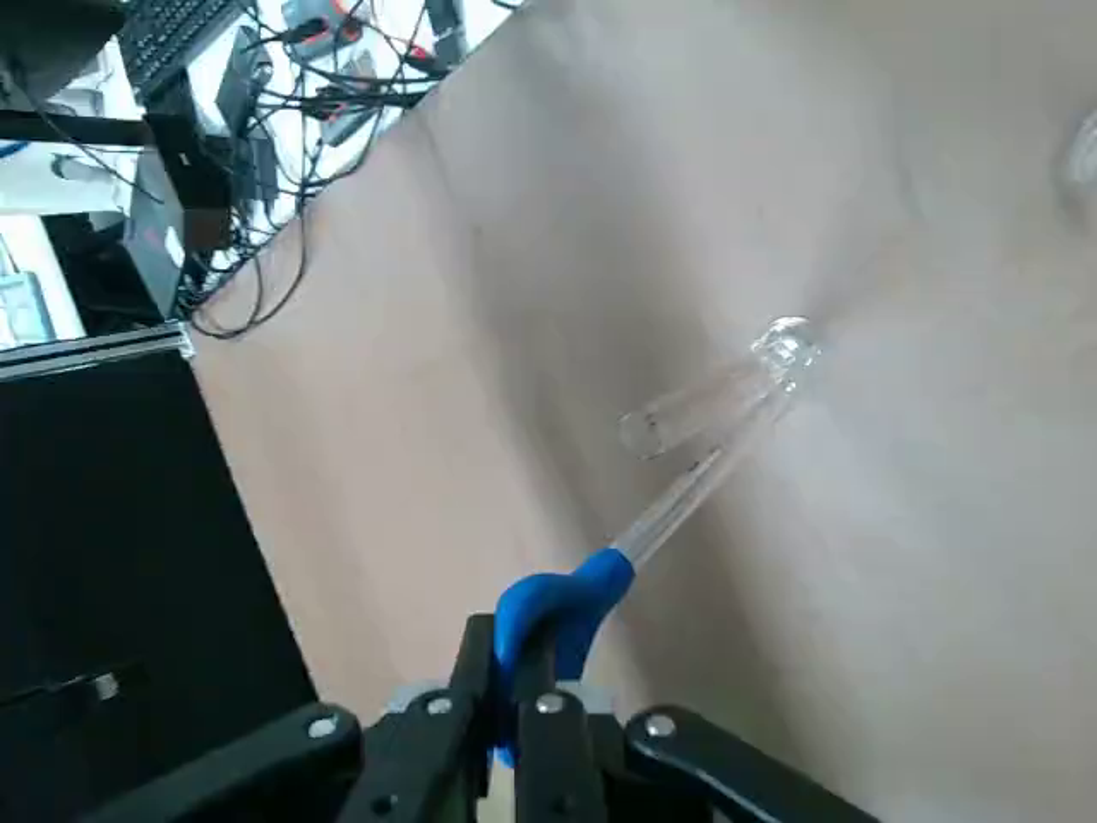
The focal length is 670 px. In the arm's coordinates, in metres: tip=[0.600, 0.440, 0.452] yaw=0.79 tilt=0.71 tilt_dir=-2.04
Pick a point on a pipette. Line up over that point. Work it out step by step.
Pipette: pixel (566, 604)
Where the gripper would land: (634, 557)
Error right in the picture ~ 0.008 m (measured in the arm's xy plane; from this camera angle, the point appears left of the landing spot)
Error up in the picture ~ 0.011 m (measured in the arm's xy plane; from this camera angle, the point appears below the landing spot)
Picture right, in the arm's axes = (cos(yaw), sin(yaw)) = (cos(0.79), sin(0.79)) = (0.704, 0.710)
Picture up, in the arm's axes = (-sin(yaw), cos(yaw)) = (-0.710, 0.704)
Move = error right * picture right + error up * picture up = 0.008 * (0.704, 0.710) + 0.011 * (-0.710, 0.704) = (-0.002, 0.013) m
Goal = tip + move = (0.600, 0.440) + (-0.002, 0.013) = (0.598, 0.453) m
Length of the move = sqrt((-0.002)**2 + 0.013**2) = 0.013 m
Lined up already (within 0.02 m)? 0.013 < 0.02, so yes
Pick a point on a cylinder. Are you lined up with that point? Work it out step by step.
Cylinder: pixel (719, 395)
Where the gripper would land: (634, 557)
Error right in the picture ~ -0.096 m (measured in the arm's xy plane; from this camera angle, the point appears right of the landing spot)
Error up in the picture ~ -0.028 m (measured in the arm's xy plane; from this camera angle, the point appears above the landing spot)
Picture right, in the arm's axes = (cos(yaw), sin(yaw)) = (cos(0.79), sin(0.79)) = (0.704, 0.710)
Picture up, in the arm's axes = (-sin(yaw), cos(yaw)) = (-0.710, 0.704)
Move = error right * picture right + error up * picture up = -0.096 * (0.704, 0.710) + (-0.028) * (-0.710, 0.704) = (-0.048, -0.088) m
Goal = tip + move = (0.600, 0.440) + (-0.048, -0.088) = (0.552, 0.352) m
Length of the move = sqrt((-0.048)**2 + (-0.088)**2) = 0.100 m
Lined up (within 0.02 m)? 0.100 >= 0.02, so no
